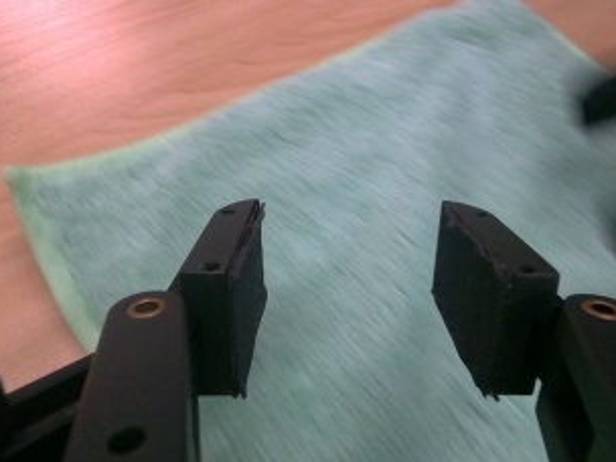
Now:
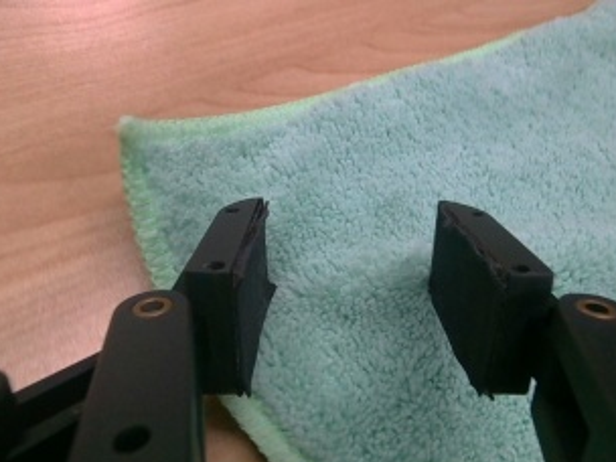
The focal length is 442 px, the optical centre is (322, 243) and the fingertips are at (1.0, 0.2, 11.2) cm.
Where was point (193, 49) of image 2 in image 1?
[87, 90]
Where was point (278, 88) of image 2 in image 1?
[161, 111]
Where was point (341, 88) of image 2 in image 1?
[218, 104]
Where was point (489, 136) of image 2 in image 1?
[354, 126]
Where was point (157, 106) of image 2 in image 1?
[55, 141]
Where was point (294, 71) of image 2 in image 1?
[175, 95]
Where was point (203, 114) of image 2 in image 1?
[95, 145]
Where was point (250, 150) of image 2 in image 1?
[137, 171]
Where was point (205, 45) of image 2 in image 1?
[98, 86]
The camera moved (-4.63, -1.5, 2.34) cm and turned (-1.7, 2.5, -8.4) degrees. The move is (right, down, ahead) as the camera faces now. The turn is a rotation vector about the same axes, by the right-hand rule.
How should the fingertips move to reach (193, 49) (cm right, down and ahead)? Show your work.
Same point in image 1: (87, 90)
Lens distortion: small
With the camera's turn undone = (87, 90) rotated by (1.7, -2.5, 8.4) degrees = (86, 36)
Parallax in x = 86 - 193 = -107 px
Pixels from centre = 86 - 322 = -236 px
Depth = (focal length × move right - pixels from centre × move ahead) / parallax = (442 × (-4.63) - (-236) × 2.34) / (-107) = (-2046.46 - (-552.24)) / (-107) = -1494.22 / (-107) = 14.0 cm
Right of the camera = (x - centre x) × depth / focal length = (193 - 322) × 14.0 / 442 = -4.1 cm
Down from the camera = (y - centre y) × depth / focal length = (49 - 243) × 14.0 / 442 = -6.1 cm
Offset = (right, down, depth) - fingertips = (-4.1, -6.1, 14.0) - (1.0, 0.2, 11.2) = (-5.1, -6.3, 2.8) cm
Between the fingers? no
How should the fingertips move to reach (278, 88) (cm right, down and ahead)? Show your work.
Same point in image 1: (161, 111)
Lens distortion: small
With the camera's turn undone = (161, 111) rotated by (1.7, -2.5, 8.4) degrees = (160, 70)
Parallax in x = 160 - 278 = -118 px
Pixels from centre = 160 - 322 = -162 px
Depth = (focal length × move right - pixels from centre × move ahead) / parallax = (442 × (-4.63) - (-162) × 2.34) / (-118) = (-2046.46 - (-379.08)) / (-118) = -1667.38 / (-118) = 14.1 cm
Right of the camera = (x - centre x) × depth / focal length = (278 - 322) × 14.1 / 442 = -1.4 cm
Down from the camera = (y - centre y) × depth / focal length = (88 - 243) × 14.1 / 442 = -4.9 cm
Offset = (right, down, depth) - fingertips = (-1.4, -4.9, 14.1) - (1.0, 0.2, 11.2) = (-2.4, -5.1, 2.9) cm
Between the fingers? no
